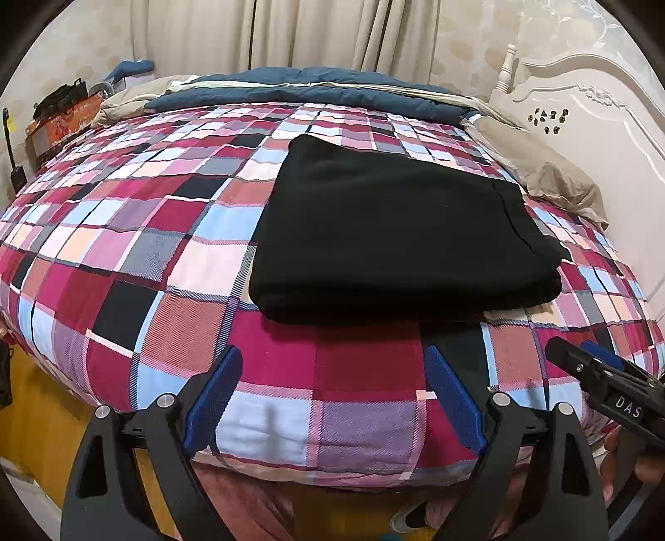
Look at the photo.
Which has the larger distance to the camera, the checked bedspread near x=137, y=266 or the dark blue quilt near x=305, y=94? dark blue quilt
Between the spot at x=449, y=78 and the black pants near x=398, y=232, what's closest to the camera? black pants near x=398, y=232
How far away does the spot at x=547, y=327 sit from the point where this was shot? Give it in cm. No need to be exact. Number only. 19
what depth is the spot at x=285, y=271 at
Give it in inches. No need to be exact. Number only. 6
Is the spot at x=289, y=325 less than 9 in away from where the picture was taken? yes
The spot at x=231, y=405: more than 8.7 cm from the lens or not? yes
